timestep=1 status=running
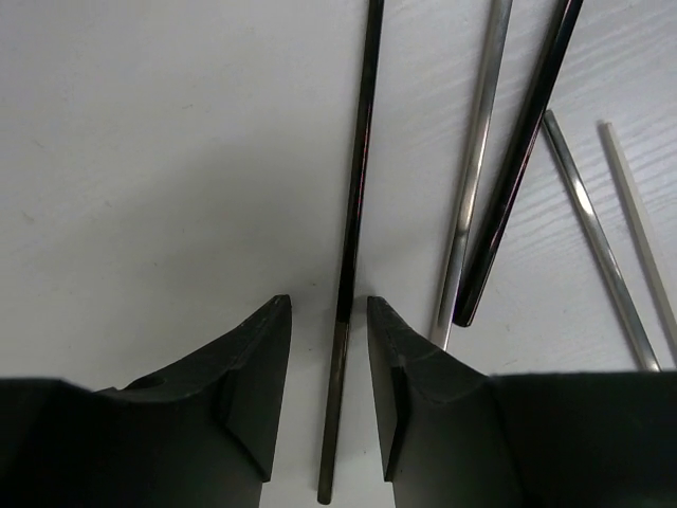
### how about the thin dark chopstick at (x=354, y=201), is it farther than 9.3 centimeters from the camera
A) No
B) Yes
B) Yes

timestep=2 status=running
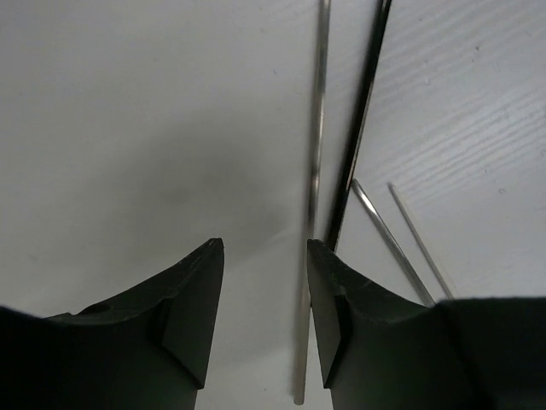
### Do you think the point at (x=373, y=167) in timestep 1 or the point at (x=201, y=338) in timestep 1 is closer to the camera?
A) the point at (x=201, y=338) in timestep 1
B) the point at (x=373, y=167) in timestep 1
B) the point at (x=373, y=167) in timestep 1

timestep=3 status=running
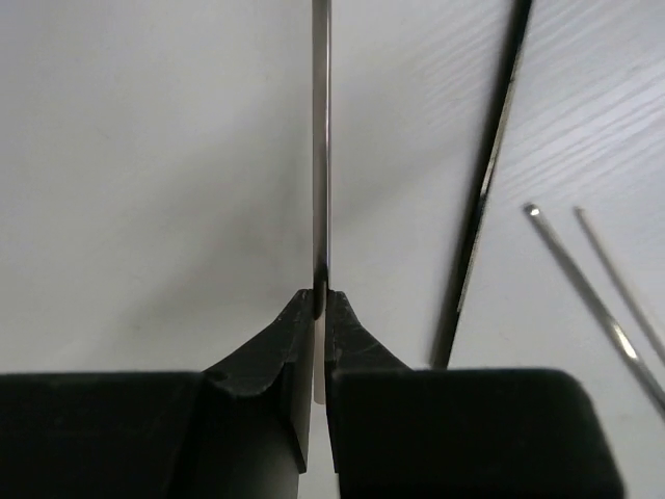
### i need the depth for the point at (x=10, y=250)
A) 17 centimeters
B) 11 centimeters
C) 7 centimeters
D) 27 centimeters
A) 17 centimeters

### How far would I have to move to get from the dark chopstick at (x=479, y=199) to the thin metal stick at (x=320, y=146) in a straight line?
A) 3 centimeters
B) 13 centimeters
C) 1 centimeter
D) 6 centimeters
D) 6 centimeters

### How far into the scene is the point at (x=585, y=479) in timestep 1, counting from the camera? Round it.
3 centimeters

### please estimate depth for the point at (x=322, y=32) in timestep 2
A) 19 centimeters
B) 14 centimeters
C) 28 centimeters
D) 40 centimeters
B) 14 centimeters

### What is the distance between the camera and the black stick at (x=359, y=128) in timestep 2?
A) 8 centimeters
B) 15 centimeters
B) 15 centimeters

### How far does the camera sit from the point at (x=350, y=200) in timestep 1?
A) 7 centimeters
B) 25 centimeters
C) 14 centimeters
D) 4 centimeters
C) 14 centimeters

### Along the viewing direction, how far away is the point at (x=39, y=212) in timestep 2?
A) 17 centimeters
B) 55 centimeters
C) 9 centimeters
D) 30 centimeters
A) 17 centimeters

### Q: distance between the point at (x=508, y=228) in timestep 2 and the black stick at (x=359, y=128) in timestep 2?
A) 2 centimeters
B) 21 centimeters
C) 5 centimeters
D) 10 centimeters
D) 10 centimeters

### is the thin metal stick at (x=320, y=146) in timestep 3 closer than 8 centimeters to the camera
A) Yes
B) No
B) No

